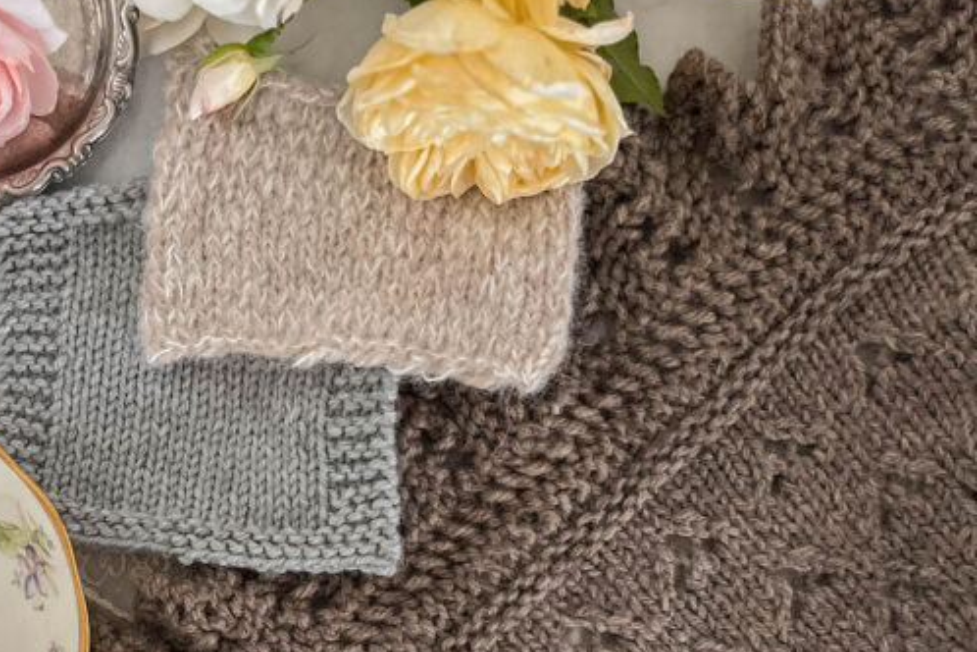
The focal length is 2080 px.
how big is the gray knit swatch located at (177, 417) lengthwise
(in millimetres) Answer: 144 millimetres
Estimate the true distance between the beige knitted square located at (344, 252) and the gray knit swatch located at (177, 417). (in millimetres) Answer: 71 millimetres
